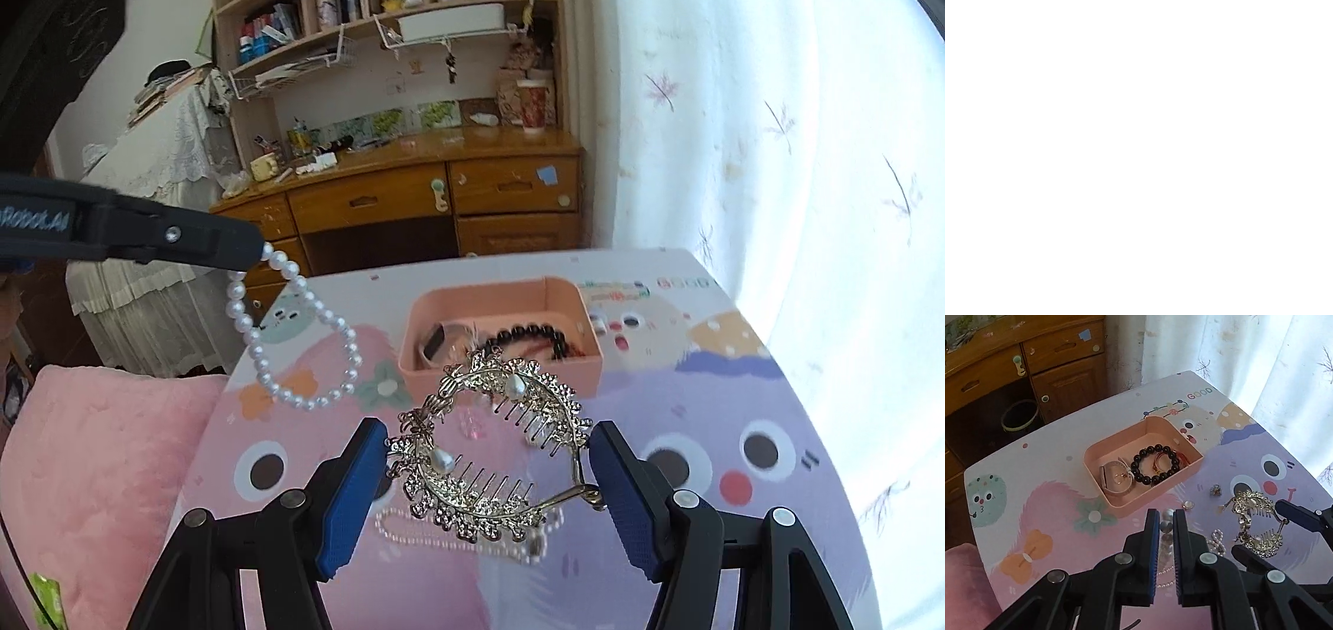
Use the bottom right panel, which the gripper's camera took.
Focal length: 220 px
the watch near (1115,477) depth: 40 cm
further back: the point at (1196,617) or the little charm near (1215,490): The little charm near (1215,490)
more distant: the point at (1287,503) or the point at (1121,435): The point at (1121,435)
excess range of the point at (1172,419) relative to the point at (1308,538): 15 cm
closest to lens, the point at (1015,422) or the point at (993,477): The point at (993,477)
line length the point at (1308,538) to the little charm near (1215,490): 23 cm
